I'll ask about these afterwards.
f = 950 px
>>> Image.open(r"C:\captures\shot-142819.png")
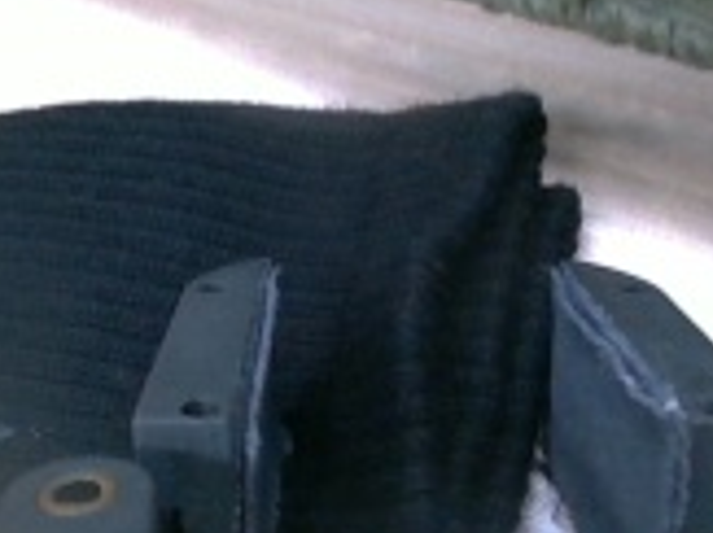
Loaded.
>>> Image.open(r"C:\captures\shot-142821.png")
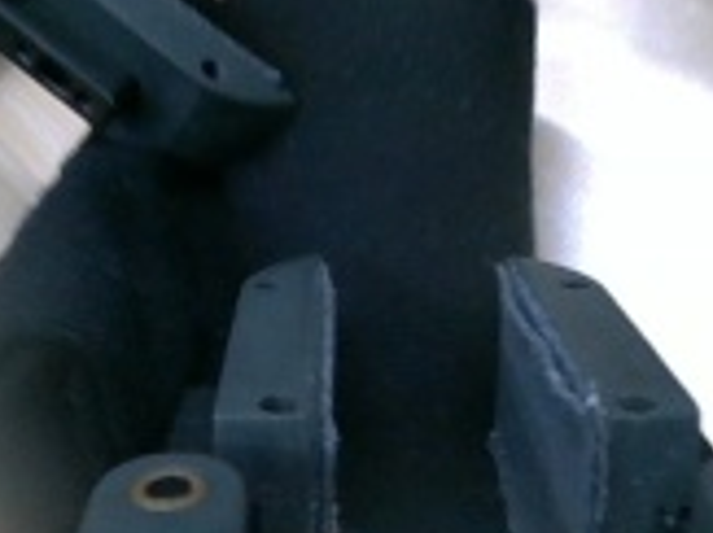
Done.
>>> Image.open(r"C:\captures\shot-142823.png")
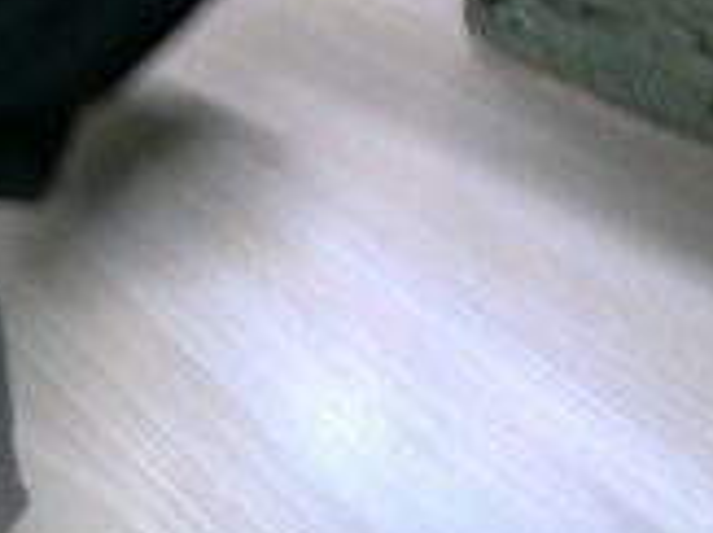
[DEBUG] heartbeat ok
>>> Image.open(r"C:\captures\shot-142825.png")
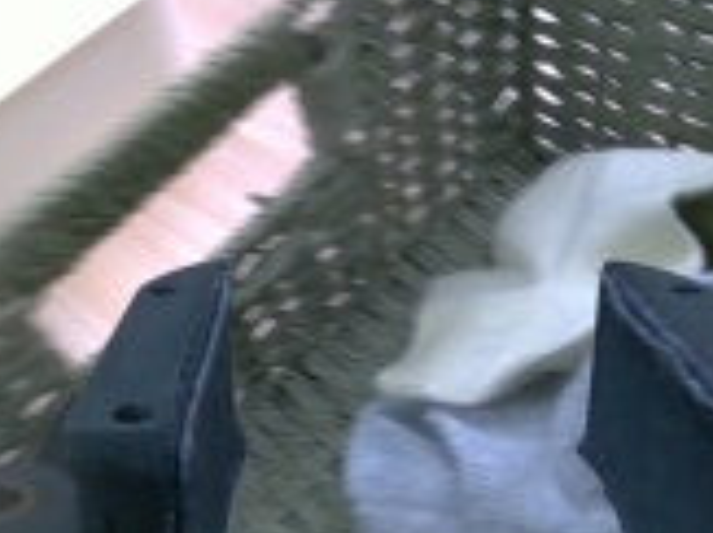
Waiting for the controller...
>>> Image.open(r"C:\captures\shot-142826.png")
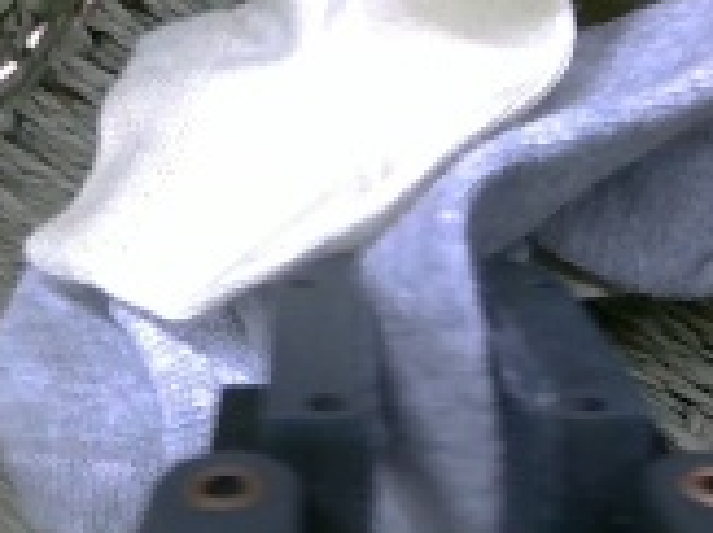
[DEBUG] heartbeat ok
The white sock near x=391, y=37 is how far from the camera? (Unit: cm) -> 10.7 centimeters
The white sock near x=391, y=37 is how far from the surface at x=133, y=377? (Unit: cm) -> 5.5 centimeters
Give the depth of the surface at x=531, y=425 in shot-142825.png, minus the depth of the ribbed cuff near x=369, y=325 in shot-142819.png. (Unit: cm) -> 11.9 centimeters
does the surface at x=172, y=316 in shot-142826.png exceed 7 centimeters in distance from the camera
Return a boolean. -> true
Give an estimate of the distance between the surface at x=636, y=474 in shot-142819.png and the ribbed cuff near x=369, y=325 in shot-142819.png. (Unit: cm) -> 3.4 centimeters
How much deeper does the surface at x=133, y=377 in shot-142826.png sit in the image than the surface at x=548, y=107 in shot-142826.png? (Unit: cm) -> 2.3 centimeters
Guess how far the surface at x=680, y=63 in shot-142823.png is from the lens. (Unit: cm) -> 16.7 centimeters
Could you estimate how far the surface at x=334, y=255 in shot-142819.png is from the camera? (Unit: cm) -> 10.9 centimeters
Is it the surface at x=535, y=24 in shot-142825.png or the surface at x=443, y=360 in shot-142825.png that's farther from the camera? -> the surface at x=535, y=24 in shot-142825.png
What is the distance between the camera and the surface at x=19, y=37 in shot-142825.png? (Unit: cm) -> 39.5 centimeters
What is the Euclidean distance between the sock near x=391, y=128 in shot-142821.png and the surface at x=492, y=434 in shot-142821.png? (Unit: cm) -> 3.8 centimeters
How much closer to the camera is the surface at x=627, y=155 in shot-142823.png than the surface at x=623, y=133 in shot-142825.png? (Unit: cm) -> 11.1 centimeters
